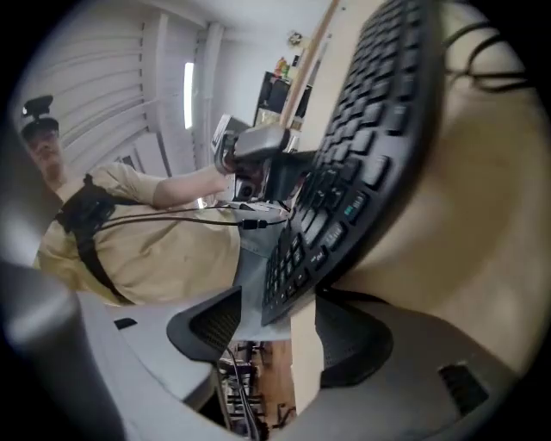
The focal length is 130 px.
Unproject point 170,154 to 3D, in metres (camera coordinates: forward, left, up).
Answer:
(2.325, 2.432, 1.533)

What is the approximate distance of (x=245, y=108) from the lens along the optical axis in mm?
2653

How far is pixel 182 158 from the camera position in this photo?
109.54 inches

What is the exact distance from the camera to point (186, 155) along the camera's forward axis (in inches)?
114.24

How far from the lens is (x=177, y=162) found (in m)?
2.670

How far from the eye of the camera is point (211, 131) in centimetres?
293.4

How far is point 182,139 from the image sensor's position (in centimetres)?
251.7

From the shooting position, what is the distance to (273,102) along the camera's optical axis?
244.9 centimetres

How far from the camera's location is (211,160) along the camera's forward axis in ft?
10.697

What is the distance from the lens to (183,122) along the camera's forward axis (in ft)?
7.400
